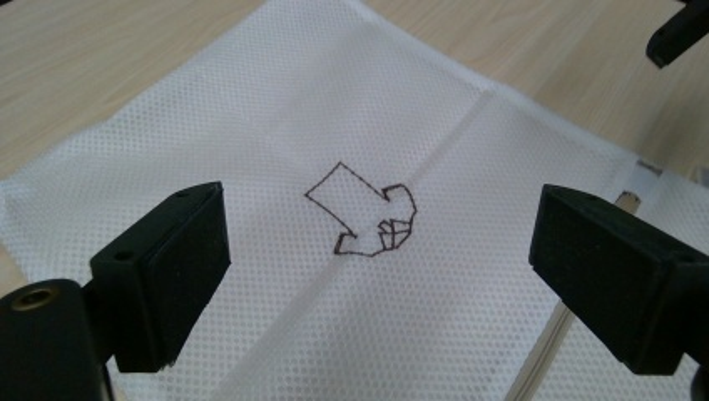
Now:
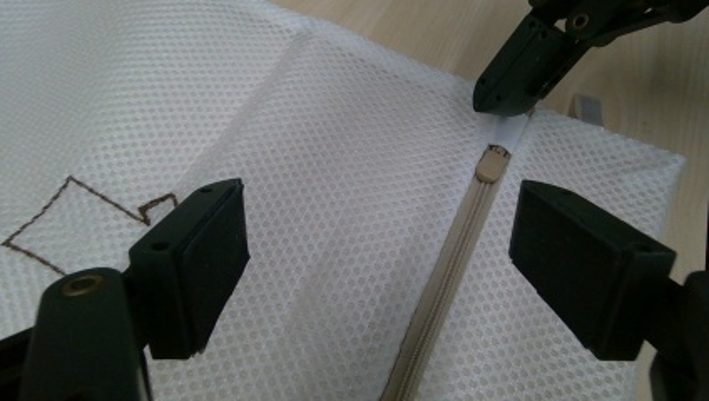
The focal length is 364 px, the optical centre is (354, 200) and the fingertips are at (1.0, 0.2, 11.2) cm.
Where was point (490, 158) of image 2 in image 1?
[623, 201]
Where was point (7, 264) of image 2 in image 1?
[307, 207]
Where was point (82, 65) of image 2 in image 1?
[340, 92]
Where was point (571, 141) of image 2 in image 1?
[692, 199]
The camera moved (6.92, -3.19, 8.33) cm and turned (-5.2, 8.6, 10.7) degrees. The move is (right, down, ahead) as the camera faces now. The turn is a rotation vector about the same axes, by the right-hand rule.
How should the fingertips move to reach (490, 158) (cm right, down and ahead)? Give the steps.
Match in image 1: (623, 201)
Lens distortion: small
Without the rotation = (623, 201) rotated by (5.2, -8.6, -10.7) degrees = (542, 128)
Disparity in x = 542 - 490 = 52 px
Pixels from centre = 542 - 354 = 188 px
Depth = (focal length * move right - pixels from centre * move ahead) / disparity = (364 * 6.92 - 188 * 8.33) / 52 = (2518.88 - 1566.04) / 52 = 952.84 / 52 = 18.3 cm
Right of the camera = (x - centre x) * depth / focal length = (490 - 354) * 18.3 / 364 = 6.8 cm
Down from the camera = (y - centre y) * depth / focal length = (158 - 200) * 18.3 / 364 = -2.1 cm
Offset = (right, down, depth) - fingertips = (6.8, -2.1, 18.3) - (1.0, 0.2, 11.2) = (5.8, -2.3, 7.1) cm
Is that point where the fingertips would close? no
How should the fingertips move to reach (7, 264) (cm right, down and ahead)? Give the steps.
Match in image 1: (307, 207)
Lens distortion: small
Without the rotation = (307, 207) rotated by (5.2, -8.6, -10.7) degrees = (249, 188)
Disparity in x = 249 - 7 = 242 px
Pixels from centre = 249 - 354 = -105 px
Depth = (focal length * move right - pixels from centre * move ahead) / disparity = (364 * 6.92 - (-105) * 8.33) / 242 = (2518.88 - (-874.65)) / 242 = 3393.53 / 242 = 14.0 cm
Right of the camera ≈ -13.5 cm
Down from the camera ≈ 2.5 cm
Offset = (right, down, depth) - fingertips = (-13.5, 2.5, 14.0) - (1.0, 0.2, 11.2) = (-14.5, 2.3, 2.8) cm
Is that point where the fingertips would close? no
